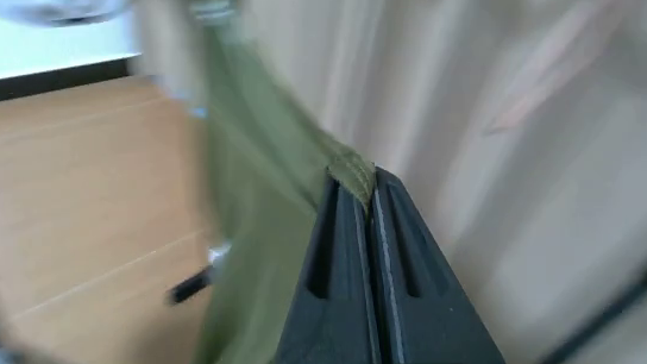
Let me know the depth of the surface at <61, 86>. Say it as you would aloud.
Answer: one hundred seventy-seven centimetres
Camera distance of the surface at <270, 35>? Say it as you would aloud.
Answer: eighty-seven centimetres
Please report the distance between the lens and the surface at <582, 267>. Say it as you would aloud.
Answer: sixty-six centimetres
Distance from camera to the surface at <131, 100>: does it exceed 90 centimetres?
Answer: yes
Report the depth value at the surface at <483, 217>. Say it as you would aloud.
Answer: seventy-seven centimetres
i need the depth for the surface at <301, 27>
Say it as you would aloud.
Answer: seventy-nine centimetres
